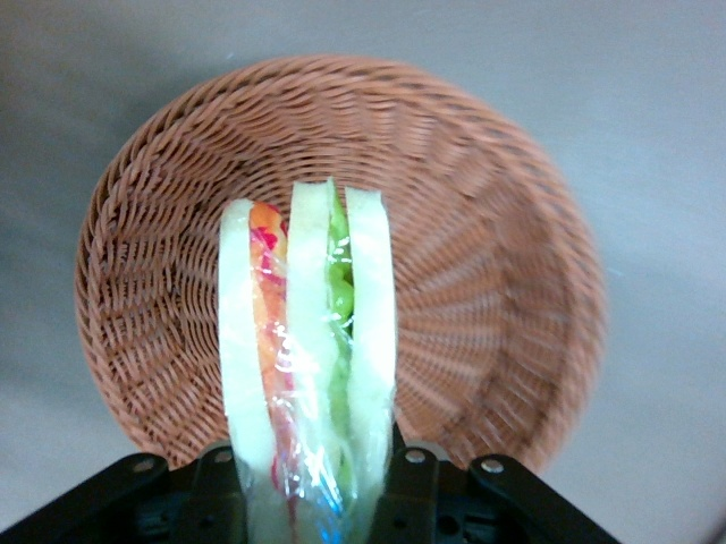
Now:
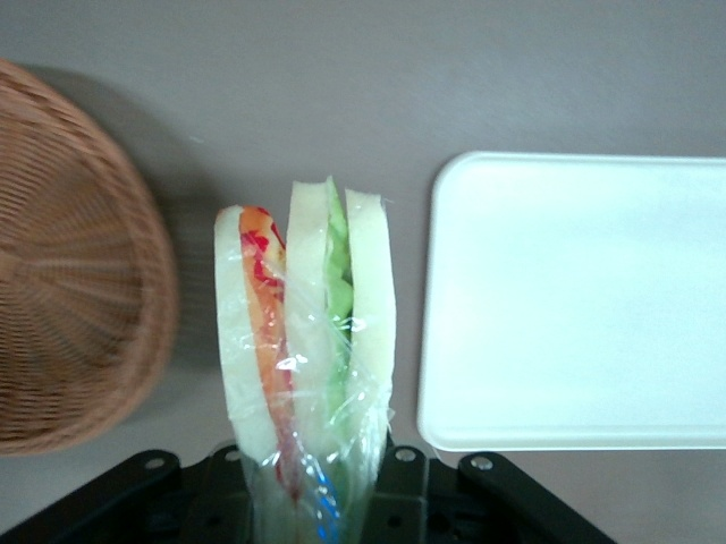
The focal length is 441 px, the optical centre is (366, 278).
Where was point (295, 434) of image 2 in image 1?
moved
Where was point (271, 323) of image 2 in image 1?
moved
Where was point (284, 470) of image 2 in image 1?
moved
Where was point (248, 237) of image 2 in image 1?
moved
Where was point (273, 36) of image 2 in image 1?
out of view
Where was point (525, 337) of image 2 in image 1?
out of view
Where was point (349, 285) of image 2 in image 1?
moved
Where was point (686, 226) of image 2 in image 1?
out of view
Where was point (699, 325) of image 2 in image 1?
out of view
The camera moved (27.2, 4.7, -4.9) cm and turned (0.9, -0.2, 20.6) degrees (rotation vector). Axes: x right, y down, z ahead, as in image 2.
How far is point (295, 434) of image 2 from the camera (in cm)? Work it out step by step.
In image 1: it moved, so can't triangulate
Estimated depth ≈ 10.5 cm
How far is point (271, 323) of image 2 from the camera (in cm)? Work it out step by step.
In image 1: it moved, so can't triangulate
Estimated depth ≈ 11.3 cm
